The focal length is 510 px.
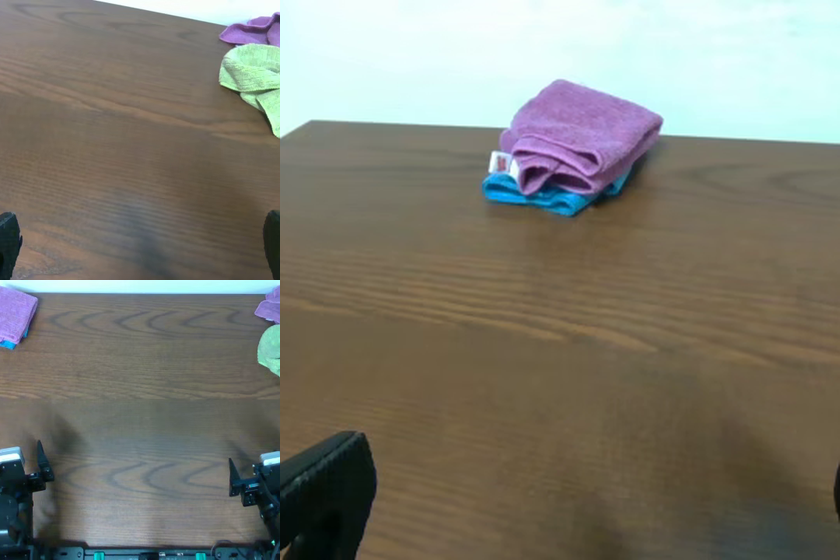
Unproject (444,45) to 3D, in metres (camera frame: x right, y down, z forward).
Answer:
(-0.146, -0.297, 0.653)

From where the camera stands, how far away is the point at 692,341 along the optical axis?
330 millimetres

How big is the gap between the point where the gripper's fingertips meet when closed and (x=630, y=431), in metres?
0.20

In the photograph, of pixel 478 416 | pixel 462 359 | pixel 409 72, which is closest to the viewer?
pixel 478 416

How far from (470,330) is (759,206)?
286mm

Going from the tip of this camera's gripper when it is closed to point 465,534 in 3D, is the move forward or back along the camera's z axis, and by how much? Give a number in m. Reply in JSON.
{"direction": "forward", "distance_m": 0.150}

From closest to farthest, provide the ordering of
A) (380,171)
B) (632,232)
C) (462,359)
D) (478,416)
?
(478,416)
(462,359)
(632,232)
(380,171)

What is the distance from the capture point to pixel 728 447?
0.872 feet

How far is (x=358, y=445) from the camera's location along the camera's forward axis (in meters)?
0.10

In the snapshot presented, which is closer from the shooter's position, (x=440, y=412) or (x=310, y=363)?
(x=440, y=412)

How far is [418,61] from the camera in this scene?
0.67 meters

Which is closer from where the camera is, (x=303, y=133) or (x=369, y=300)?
(x=369, y=300)

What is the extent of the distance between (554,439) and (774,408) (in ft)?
0.42

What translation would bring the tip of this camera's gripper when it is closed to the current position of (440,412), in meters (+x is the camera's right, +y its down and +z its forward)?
(-0.076, 0.045, 0.209)

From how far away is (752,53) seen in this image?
21.52 inches

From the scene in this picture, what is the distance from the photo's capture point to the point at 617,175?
0.47 meters

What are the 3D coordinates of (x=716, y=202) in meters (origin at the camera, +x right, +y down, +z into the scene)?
(0.148, -0.073, 0.467)

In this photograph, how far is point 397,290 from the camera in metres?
0.40

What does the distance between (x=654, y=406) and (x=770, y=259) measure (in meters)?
0.18

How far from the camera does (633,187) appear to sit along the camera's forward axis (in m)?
0.50

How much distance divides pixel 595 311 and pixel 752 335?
0.357ft

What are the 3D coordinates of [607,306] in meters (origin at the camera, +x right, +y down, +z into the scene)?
(0.035, 0.019, 0.366)

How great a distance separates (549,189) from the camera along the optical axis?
0.47 meters

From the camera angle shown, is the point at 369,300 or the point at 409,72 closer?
the point at 369,300

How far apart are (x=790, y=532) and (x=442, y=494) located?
6.77 inches

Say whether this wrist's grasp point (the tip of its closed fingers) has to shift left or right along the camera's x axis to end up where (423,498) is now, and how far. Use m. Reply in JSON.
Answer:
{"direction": "left", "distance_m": 0.076}

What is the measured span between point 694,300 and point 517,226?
18.1 centimetres
